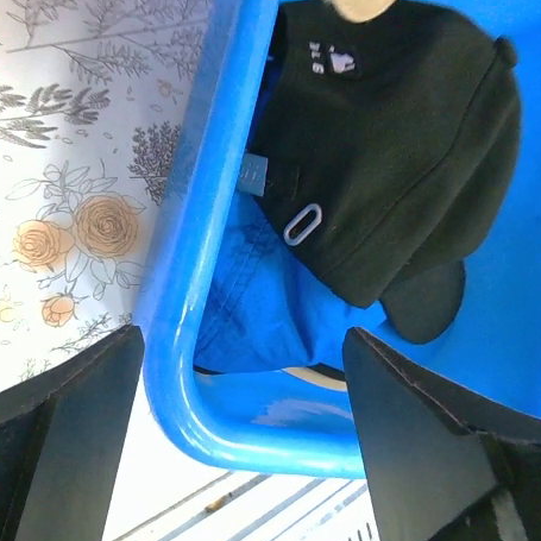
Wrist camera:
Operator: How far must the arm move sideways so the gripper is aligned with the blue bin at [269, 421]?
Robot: Right 11 millimetres.
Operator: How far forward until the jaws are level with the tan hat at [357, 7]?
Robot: About 52 millimetres.
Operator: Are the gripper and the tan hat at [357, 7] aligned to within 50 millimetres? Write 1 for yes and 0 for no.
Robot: 0
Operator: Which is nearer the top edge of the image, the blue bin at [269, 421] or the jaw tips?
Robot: The jaw tips.
